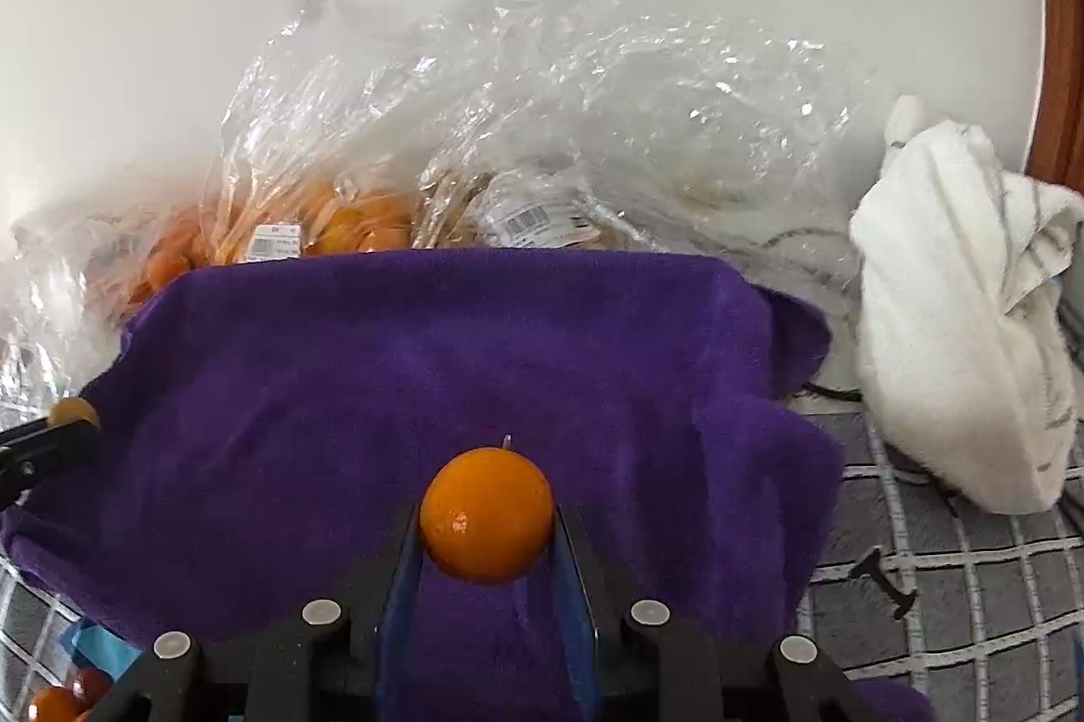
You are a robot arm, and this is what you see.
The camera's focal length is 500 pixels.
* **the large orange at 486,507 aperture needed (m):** 0.028
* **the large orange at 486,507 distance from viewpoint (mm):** 102
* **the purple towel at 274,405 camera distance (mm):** 230
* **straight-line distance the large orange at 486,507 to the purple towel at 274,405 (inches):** 6.5
